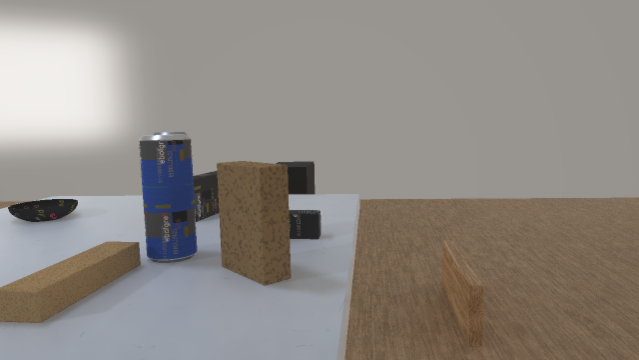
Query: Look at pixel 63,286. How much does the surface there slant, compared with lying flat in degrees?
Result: 89
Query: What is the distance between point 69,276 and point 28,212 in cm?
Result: 41
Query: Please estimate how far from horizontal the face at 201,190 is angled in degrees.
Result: 90
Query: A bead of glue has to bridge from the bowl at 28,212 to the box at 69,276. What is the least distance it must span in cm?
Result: 29
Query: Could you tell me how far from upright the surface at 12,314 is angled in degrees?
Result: 0
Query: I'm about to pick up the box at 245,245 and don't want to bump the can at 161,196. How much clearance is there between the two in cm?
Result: 5
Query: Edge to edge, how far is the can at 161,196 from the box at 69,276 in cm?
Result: 1
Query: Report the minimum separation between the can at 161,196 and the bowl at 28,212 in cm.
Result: 29
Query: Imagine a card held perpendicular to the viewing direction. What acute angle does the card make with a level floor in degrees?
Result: 83
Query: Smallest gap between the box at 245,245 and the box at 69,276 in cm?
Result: 9
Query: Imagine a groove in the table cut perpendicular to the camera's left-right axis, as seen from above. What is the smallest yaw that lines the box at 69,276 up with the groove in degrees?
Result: 8
